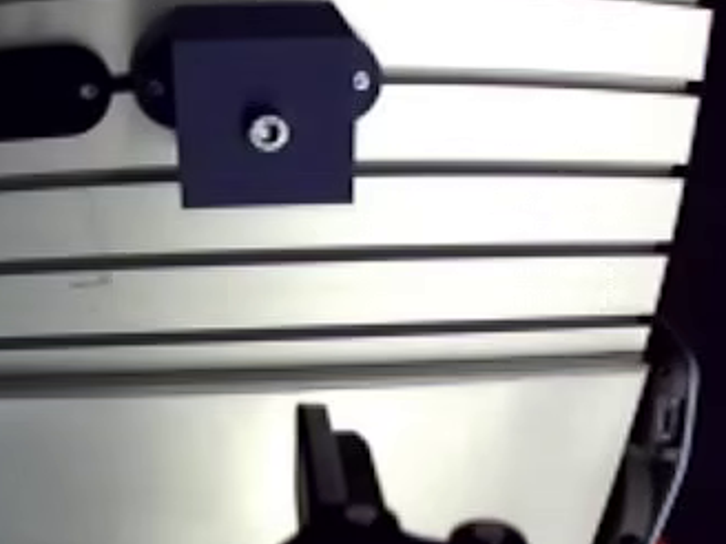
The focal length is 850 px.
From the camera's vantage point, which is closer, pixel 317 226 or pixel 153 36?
pixel 153 36

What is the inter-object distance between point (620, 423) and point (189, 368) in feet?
0.92

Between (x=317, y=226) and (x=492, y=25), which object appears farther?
(x=317, y=226)

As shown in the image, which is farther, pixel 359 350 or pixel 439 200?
pixel 359 350

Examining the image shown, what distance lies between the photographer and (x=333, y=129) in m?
0.35

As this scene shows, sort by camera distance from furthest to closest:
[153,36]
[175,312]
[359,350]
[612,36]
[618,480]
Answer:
[618,480]
[359,350]
[175,312]
[612,36]
[153,36]

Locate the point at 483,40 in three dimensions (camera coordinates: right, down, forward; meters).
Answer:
(0.062, -0.116, 0.413)

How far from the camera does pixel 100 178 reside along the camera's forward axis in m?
0.42

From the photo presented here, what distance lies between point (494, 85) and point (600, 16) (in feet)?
0.22

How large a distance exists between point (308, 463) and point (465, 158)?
1.054 ft

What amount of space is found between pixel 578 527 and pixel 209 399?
28.8cm

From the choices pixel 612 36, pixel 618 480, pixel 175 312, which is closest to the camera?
pixel 612 36

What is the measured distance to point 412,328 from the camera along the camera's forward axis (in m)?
0.50

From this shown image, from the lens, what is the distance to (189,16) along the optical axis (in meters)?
0.36

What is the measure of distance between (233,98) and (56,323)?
19.5 centimetres

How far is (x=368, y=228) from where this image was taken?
455 mm

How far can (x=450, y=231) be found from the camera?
0.46 m

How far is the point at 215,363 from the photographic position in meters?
0.48

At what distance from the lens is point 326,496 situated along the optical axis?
13.2 cm

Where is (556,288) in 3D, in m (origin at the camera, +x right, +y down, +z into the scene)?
(0.114, 0.009, 0.493)

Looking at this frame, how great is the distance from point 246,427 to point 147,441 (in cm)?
6.1

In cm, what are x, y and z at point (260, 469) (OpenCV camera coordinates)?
(-6.3, 12.4, 51.8)

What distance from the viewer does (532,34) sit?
1.358ft
